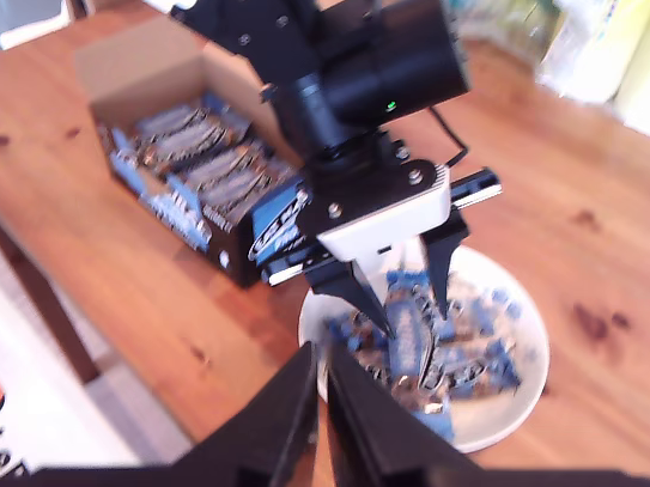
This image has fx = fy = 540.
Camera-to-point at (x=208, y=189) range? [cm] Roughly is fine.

55 cm

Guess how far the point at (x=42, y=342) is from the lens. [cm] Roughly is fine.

44 cm

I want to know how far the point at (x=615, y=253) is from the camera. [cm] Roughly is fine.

54 cm

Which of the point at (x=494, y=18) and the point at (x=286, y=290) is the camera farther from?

The point at (x=494, y=18)

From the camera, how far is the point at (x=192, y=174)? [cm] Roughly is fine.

55 cm

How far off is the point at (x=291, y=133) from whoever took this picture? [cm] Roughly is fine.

32 cm

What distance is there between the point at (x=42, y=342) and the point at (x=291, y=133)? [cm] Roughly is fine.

28 cm

